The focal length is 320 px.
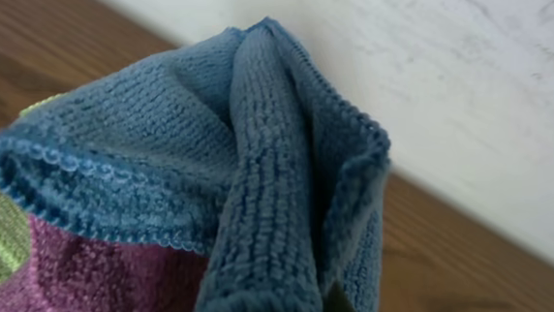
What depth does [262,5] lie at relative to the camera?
24.7 centimetres

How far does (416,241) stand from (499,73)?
16.0 cm

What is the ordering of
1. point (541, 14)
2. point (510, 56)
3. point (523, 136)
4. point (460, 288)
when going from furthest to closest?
point (460, 288), point (523, 136), point (510, 56), point (541, 14)

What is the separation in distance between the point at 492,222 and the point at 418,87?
227mm

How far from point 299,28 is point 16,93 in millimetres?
204

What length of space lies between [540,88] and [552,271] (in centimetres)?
25.5

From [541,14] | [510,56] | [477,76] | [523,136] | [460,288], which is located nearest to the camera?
[541,14]

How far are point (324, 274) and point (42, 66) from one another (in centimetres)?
24.8

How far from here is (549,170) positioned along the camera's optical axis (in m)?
0.274

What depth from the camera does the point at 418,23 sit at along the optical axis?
21.4 cm

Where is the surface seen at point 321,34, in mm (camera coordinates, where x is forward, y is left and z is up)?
(249, -36, 97)

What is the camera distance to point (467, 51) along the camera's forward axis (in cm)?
21.7

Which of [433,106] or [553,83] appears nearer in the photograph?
[553,83]

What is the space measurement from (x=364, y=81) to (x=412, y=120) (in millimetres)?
61

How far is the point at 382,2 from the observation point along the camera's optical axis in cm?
21.2

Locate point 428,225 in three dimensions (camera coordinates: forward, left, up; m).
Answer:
(0.300, -0.148, -0.068)

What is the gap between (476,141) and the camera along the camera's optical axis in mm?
280

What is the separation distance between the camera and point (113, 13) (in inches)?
10.14

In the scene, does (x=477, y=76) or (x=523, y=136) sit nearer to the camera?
(x=477, y=76)

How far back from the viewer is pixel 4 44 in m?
0.221

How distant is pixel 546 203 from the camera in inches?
12.23

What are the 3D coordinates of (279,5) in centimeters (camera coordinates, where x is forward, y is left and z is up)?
(24.2, -0.2, 11.7)

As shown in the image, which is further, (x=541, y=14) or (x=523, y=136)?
(x=523, y=136)
